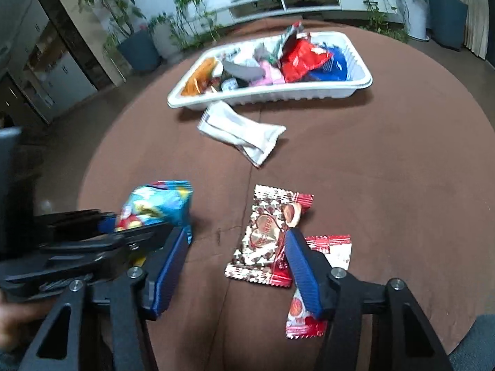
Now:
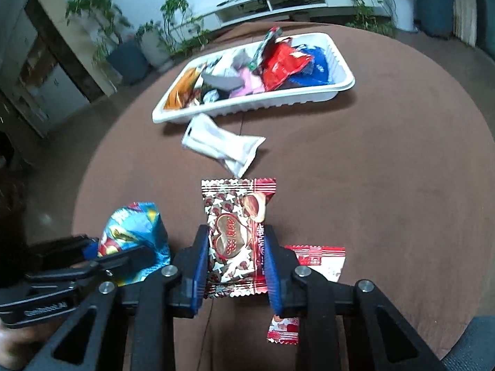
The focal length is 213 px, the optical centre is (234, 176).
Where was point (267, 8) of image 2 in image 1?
[281, 7]
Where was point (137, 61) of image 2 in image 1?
[148, 52]
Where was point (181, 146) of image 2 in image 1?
[198, 132]
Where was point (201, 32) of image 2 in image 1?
[214, 26]
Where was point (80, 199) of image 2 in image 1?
[88, 181]
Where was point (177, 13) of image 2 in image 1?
[191, 6]
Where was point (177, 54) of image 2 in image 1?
[188, 47]
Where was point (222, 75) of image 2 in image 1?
[244, 64]
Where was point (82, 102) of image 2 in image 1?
[90, 90]
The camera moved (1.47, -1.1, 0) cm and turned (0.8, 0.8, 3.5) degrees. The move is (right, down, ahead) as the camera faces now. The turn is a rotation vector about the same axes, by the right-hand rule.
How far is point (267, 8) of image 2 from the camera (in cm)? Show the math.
In image 1: (281, 7)
Lens distortion: too large to triangulate
Depth ~ 154.6 cm
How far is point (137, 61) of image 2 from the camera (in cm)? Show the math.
In image 1: (148, 52)
Lens distortion: too large to triangulate
Depth ~ 207.0 cm
